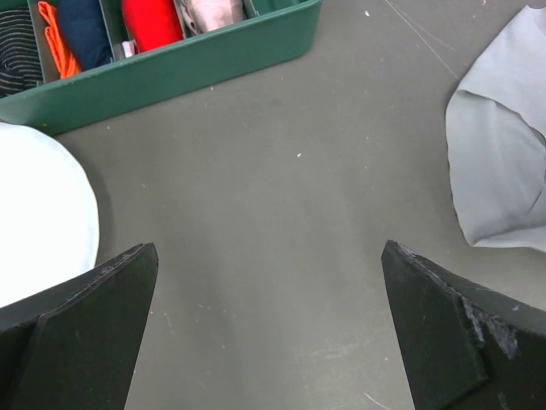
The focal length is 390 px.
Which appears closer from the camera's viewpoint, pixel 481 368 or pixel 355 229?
pixel 481 368

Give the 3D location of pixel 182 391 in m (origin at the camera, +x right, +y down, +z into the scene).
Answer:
(-0.073, 0.151, 0.318)

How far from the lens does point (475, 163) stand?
0.346 m

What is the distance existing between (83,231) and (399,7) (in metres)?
0.359

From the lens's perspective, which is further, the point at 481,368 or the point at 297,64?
the point at 297,64

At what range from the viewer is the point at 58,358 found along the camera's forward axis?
81 mm

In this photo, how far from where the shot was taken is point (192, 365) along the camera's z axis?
32.2 centimetres

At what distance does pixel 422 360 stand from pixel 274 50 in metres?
0.298

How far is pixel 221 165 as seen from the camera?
1.170 ft

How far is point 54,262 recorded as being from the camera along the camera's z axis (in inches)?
13.13

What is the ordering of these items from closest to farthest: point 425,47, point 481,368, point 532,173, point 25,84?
point 481,368
point 25,84
point 532,173
point 425,47

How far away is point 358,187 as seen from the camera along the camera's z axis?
0.347 metres

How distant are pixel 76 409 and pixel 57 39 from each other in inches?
13.23

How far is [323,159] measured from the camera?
0.354 m

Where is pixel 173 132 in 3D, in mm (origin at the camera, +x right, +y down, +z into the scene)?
(-93, -68, 365)

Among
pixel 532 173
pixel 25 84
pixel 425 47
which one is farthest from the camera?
pixel 425 47

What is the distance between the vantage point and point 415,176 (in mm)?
347

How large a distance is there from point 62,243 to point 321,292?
22.5 centimetres

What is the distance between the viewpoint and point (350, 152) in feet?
1.162

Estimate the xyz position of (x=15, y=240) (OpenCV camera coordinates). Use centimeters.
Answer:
(-23.0, 3.2, 34.4)

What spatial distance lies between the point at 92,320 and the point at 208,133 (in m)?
0.285

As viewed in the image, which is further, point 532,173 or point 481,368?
point 532,173

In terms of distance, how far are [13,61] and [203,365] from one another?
0.968ft
